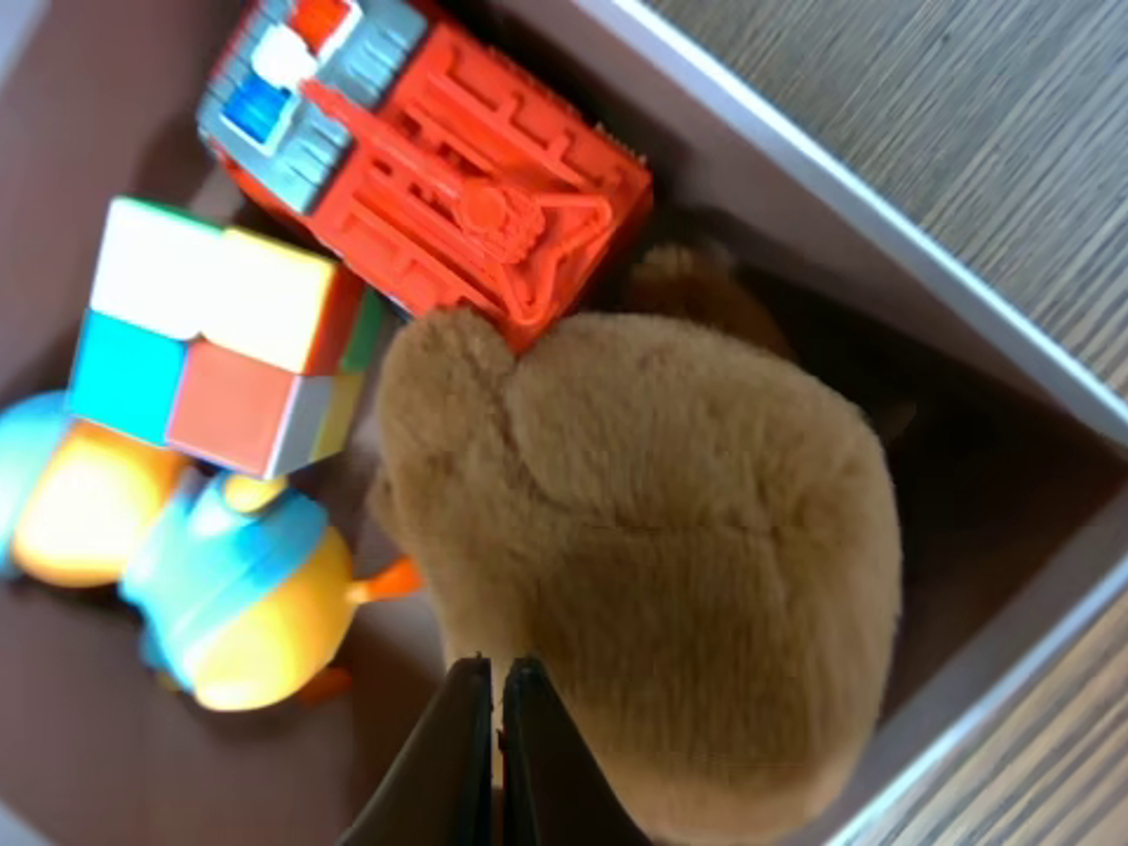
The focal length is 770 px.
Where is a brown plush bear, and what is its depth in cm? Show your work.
Location: (635, 501)
Endpoints: (437, 315), (864, 742)
Span in the image = √((864 − 437)² + (742 − 315)²) = 604 px
Real span ≈ 9.5 cm
Distance from the camera = focal length × real span ÷ span in the image = 770 × 9.5 ÷ 604 = 12.1 cm
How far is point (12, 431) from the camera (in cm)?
18.1
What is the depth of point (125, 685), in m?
0.196
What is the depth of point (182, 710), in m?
0.199
